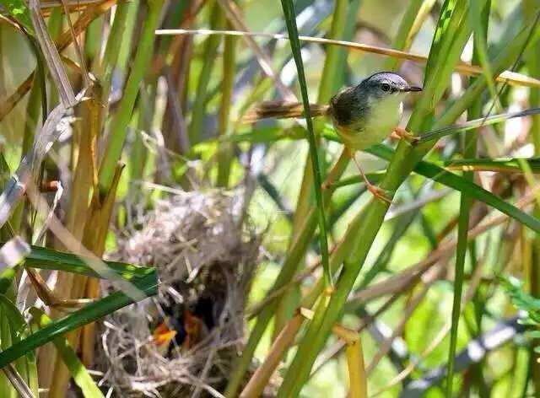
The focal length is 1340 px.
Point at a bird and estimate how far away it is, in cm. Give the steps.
Pixel: (353, 115)
Edge pixels: (242, 118), (401, 115)
Size in pixels = √((401 − 242)² + (118 − 115)²) = 159 px
Physical size ≈ 7.7 cm
Depth = focal length × physical size / size in pixels = 1340 × 7.7 / 159 = 64.9 cm
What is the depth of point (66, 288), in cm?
59.2
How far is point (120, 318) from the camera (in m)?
0.694
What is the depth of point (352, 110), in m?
0.662
